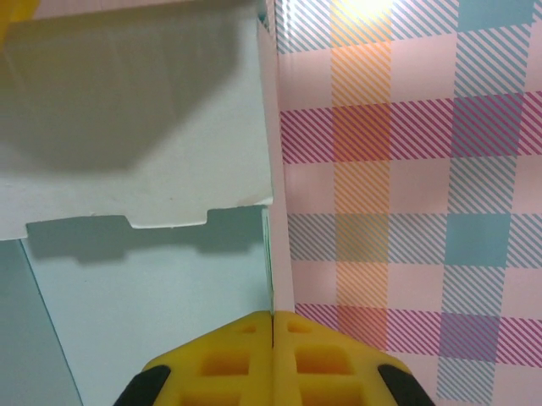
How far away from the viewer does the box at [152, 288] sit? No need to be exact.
Roughly 14 centimeters from the viewpoint.
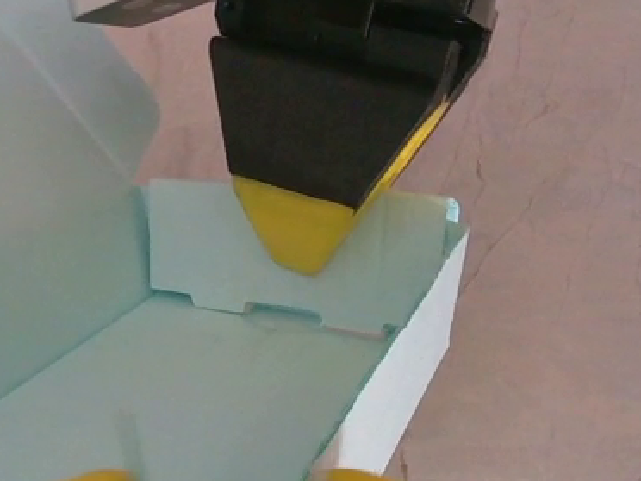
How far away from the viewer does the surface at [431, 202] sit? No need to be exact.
Roughly 19 centimeters from the viewpoint.
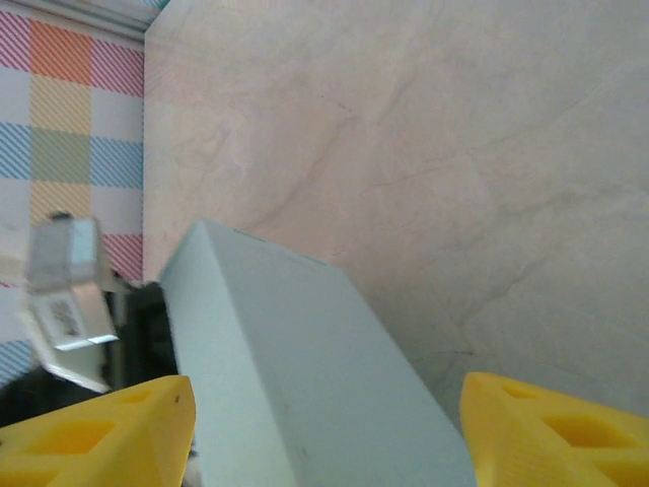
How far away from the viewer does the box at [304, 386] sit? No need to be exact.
Roughly 13 centimeters from the viewpoint.
